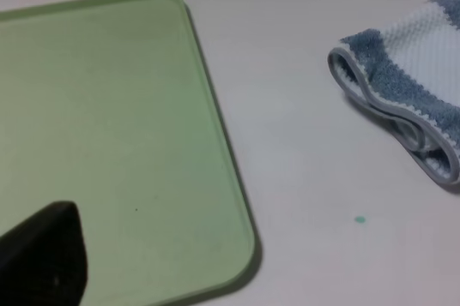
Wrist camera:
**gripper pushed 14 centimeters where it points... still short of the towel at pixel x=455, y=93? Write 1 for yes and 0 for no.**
1

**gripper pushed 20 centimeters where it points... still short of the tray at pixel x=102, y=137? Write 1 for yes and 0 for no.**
1

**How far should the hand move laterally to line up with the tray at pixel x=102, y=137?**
left 6.4 inches

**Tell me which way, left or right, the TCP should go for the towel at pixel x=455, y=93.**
right

